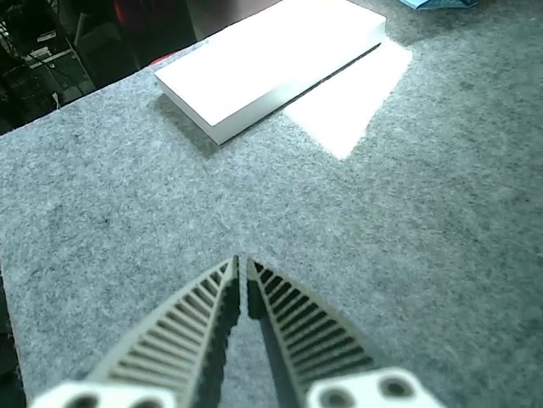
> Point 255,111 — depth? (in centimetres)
30.9 centimetres
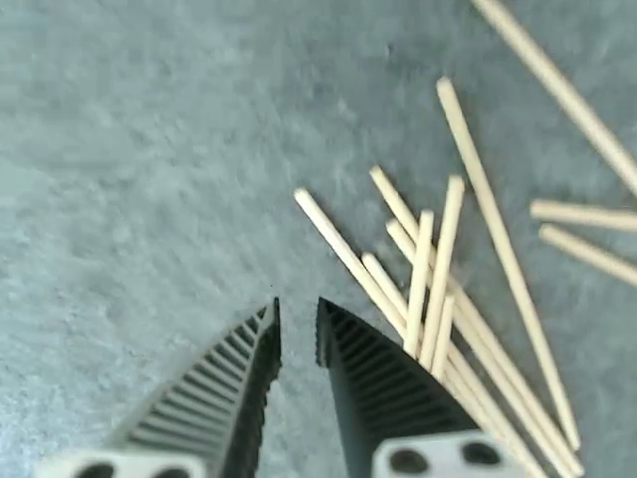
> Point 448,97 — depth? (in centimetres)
17.1 centimetres
